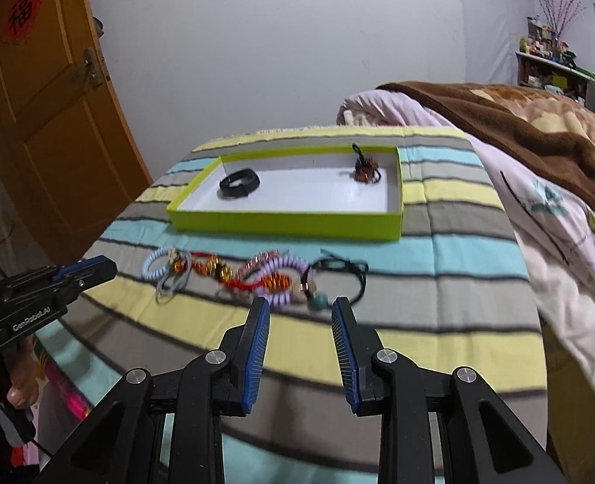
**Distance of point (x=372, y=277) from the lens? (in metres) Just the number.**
0.222

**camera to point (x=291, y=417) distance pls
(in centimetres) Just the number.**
14.8

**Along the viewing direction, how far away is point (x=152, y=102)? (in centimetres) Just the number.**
112.0

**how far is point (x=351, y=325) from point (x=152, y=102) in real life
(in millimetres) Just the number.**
1497

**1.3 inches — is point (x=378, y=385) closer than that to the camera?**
nope

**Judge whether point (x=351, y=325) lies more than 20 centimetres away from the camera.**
nope

